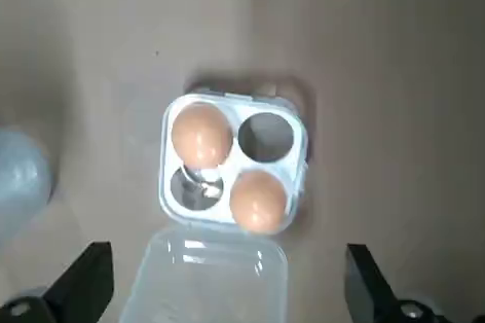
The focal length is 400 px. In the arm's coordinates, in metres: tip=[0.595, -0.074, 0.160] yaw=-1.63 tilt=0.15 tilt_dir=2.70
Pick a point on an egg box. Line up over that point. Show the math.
Egg box: pixel (269, 135)
Going straight down, the gripper lands at: (256, 133)
Gap right in the picture: about 0.010 m
Gap up in the picture: about -0.002 m
Picture right, in the arm's axes = (cos(yaw), sin(yaw)) = (cos(-1.63), sin(-1.63)) = (-0.059, -0.998)
Picture up, in the arm's axes = (-sin(yaw), cos(yaw)) = (0.998, -0.059)
Move = gap right * picture right + gap up * picture up = 0.010 * (-0.059, -0.998) + (-0.002) * (0.998, -0.059) = (-0.003, -0.010) m
Target = tip + move = (0.595, -0.074) + (-0.003, -0.010) = (0.592, -0.084) m
Distance to move = sqrt((-0.003)^2 + (-0.010)^2) = 0.010 m
Lined up before the move (within 0.02 m)? 0.010 < 0.02, so yes
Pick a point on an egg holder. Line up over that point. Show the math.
Egg holder: pixel (288, 169)
Going straight down, the gripper lands at: (256, 133)
Gap right in the picture: about 0.024 m
Gap up in the picture: about -0.024 m
Picture right, in the arm's axes = (cos(yaw), sin(yaw)) = (cos(-1.63), sin(-1.63)) = (-0.059, -0.998)
Picture up, in the arm's axes = (-sin(yaw), cos(yaw)) = (0.998, -0.059)
Move = gap right * picture right + gap up * picture up = 0.024 * (-0.059, -0.998) + (-0.024) * (0.998, -0.059) = (-0.025, -0.023) m
Target = tip + move = (0.595, -0.074) + (-0.025, -0.023) = (0.570, -0.097) m
Distance to move = sqrt((-0.025)^2 + (-0.023)^2) = 0.034 m
Lined up before the move (within 0.02 m)? 0.034 >= 0.02, so no
